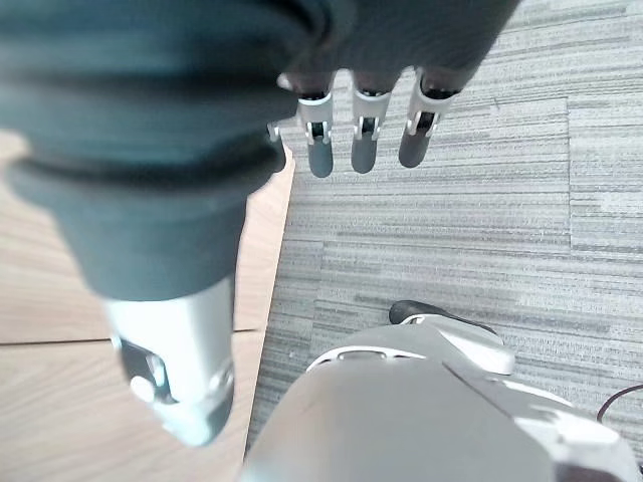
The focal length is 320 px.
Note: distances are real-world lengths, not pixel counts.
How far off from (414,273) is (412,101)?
18.51 inches

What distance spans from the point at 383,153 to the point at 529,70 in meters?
0.295

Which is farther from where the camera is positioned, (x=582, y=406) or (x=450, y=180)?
(x=450, y=180)

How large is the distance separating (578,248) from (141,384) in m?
0.632

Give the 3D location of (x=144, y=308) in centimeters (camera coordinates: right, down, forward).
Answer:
(-3.5, 1.1, 6.9)

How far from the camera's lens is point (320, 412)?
11.2 cm

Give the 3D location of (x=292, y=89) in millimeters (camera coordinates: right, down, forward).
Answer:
(-3, -35, 68)

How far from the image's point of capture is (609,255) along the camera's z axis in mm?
487

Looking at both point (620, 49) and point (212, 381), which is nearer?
point (212, 381)

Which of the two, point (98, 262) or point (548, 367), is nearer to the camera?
point (98, 262)

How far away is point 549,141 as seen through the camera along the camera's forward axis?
552 mm

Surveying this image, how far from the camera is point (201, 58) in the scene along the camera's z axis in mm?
47

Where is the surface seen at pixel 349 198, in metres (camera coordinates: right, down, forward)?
(0.088, -0.119, 0.654)

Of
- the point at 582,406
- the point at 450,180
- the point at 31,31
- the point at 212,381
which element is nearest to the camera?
the point at 31,31

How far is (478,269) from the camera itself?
1.775 ft

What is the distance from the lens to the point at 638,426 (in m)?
0.432

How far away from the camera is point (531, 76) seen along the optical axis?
58.6cm

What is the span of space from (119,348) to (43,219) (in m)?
0.292

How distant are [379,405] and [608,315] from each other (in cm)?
55.6

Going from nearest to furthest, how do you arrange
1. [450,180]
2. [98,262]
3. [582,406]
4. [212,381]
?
[98,262]
[212,381]
[582,406]
[450,180]

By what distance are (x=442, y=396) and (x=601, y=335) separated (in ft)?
1.724

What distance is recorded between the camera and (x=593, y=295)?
483mm

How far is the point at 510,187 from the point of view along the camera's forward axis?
21.87 inches
